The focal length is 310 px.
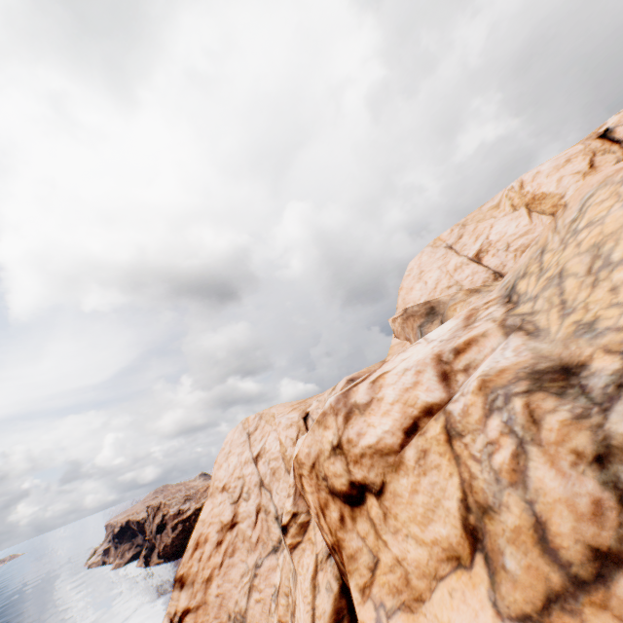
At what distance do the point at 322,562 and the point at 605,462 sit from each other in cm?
1591

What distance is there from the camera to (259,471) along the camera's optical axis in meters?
42.8

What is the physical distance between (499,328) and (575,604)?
24.3 ft

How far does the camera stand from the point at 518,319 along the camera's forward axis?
36.2 ft

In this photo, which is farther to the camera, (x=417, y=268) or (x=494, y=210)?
(x=417, y=268)

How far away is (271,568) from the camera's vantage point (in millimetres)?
34906

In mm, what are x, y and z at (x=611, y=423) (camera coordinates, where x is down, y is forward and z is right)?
(2473, 6852, 6605)

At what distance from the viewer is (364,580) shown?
11.9 meters

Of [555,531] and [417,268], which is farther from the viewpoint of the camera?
[417,268]

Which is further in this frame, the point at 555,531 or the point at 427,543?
the point at 427,543

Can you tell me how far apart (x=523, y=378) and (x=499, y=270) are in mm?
24881

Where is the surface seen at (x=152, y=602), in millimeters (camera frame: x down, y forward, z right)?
(60283, 64625, -33019)

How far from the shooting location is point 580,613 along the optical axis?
254 inches

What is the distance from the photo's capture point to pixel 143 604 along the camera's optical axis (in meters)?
65.3

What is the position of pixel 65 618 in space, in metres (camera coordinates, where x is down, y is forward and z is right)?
(71.79, 72.81, -57.45)

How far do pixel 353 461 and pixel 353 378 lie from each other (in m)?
21.1

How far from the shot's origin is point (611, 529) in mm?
6402

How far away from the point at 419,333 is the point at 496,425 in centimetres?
2341

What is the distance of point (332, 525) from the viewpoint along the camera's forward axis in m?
13.9

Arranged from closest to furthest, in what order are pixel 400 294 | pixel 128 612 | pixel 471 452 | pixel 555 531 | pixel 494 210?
pixel 555 531
pixel 471 452
pixel 494 210
pixel 400 294
pixel 128 612

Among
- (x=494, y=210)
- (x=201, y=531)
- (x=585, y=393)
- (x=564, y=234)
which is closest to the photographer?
(x=585, y=393)

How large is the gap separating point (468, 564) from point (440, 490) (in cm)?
189

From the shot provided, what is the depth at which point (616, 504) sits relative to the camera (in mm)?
6438
